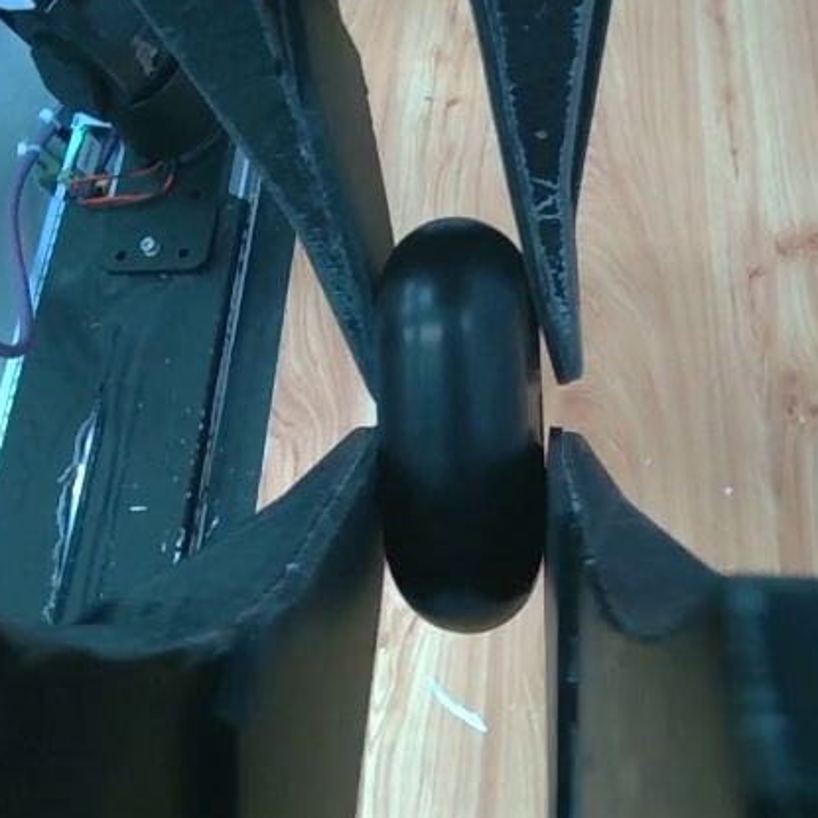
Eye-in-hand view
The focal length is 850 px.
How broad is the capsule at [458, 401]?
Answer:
2.5cm.
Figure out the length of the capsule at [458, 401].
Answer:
6.3cm.
